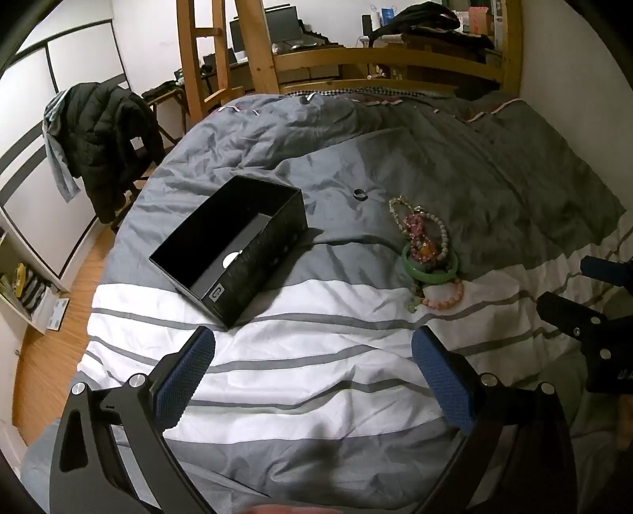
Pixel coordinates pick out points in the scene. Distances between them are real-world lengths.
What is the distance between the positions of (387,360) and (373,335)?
40mm

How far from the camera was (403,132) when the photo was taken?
43.7 centimetres

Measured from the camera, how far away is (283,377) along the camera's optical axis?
0.201m

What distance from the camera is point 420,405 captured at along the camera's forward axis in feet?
0.565

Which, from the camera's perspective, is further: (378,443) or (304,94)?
(304,94)

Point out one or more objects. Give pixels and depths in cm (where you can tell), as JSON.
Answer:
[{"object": "green bangle", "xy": [431, 266]}, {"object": "dark ring", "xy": [359, 194]}, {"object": "open black box", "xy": [234, 245], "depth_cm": 33.6}, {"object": "pale bead strand", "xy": [443, 233]}, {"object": "peach bead bracelet", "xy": [444, 297]}]

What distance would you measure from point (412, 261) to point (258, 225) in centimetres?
22.2

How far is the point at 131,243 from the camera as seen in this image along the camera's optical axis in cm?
35.2

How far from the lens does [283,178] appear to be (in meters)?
0.380

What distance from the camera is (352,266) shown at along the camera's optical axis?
28.0 centimetres

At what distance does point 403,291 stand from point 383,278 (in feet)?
0.091

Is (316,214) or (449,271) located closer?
(449,271)

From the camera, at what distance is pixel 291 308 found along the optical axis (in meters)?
0.250

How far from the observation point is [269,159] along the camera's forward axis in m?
0.414

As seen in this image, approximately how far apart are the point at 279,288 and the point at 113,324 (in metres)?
0.268

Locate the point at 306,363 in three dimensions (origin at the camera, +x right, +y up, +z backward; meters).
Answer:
(-0.007, -0.091, -0.209)

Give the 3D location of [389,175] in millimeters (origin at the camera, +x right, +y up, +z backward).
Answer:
(123, 144, -370)

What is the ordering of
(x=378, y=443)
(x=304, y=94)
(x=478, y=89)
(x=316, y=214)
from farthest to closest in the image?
(x=304, y=94)
(x=478, y=89)
(x=316, y=214)
(x=378, y=443)
